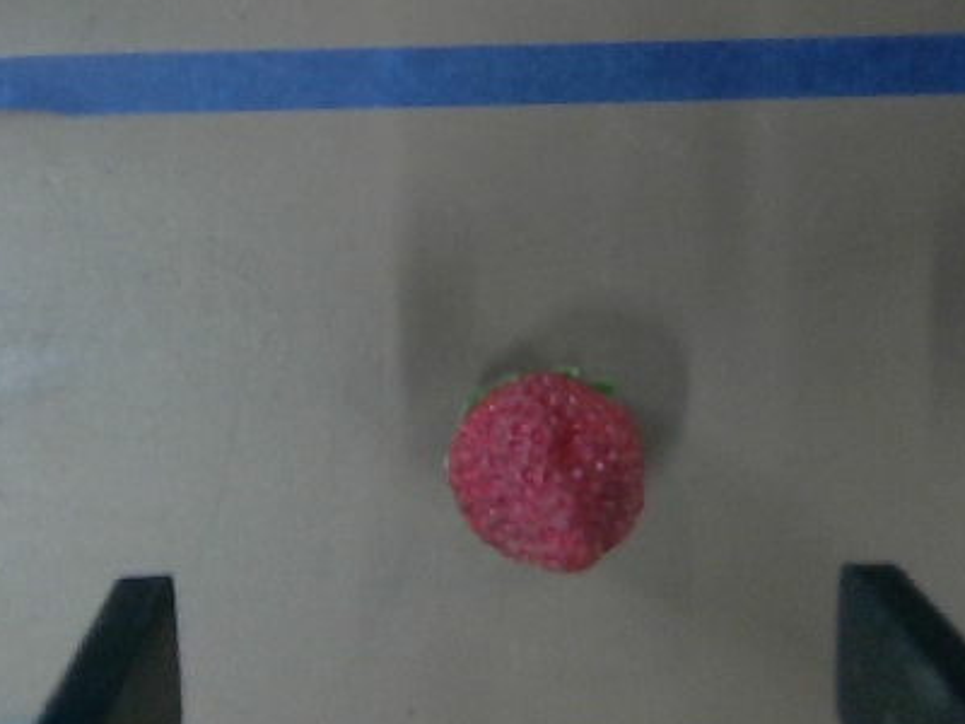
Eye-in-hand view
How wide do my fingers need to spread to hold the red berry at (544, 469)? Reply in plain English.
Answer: Measured across, the red berry at (544, 469) comes to 3.0 centimetres.
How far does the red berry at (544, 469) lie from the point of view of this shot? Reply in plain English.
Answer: The red berry at (544, 469) sits 16.9 centimetres from the camera.
